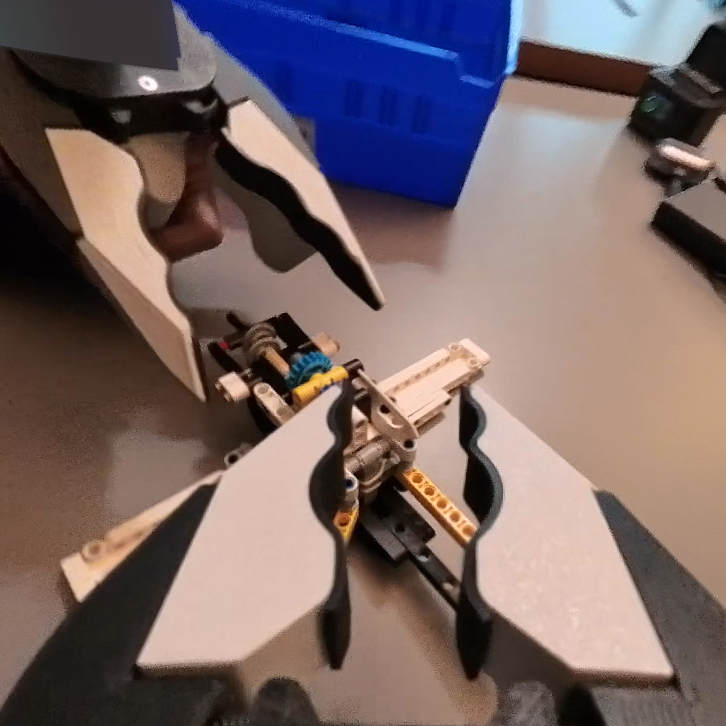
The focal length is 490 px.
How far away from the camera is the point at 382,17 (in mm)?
492

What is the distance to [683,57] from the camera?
2.039ft

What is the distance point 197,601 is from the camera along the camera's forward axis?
0.227ft

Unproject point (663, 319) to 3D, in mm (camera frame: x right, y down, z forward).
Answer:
(221, -30, 346)

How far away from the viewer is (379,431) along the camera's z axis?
0.670ft

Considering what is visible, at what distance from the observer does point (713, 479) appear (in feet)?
0.85

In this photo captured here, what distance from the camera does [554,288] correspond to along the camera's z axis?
35.5 cm

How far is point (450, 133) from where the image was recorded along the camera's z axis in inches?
13.93

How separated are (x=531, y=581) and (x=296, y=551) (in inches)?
1.48

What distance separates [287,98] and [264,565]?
0.36 meters

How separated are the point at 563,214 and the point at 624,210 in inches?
2.62

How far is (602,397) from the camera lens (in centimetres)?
29.2

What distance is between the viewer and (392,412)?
0.20 meters

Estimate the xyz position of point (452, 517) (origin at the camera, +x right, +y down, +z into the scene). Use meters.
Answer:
(0.038, 0.066, 0.196)

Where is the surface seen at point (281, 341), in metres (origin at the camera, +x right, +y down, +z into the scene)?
(-0.040, -0.008, 0.256)
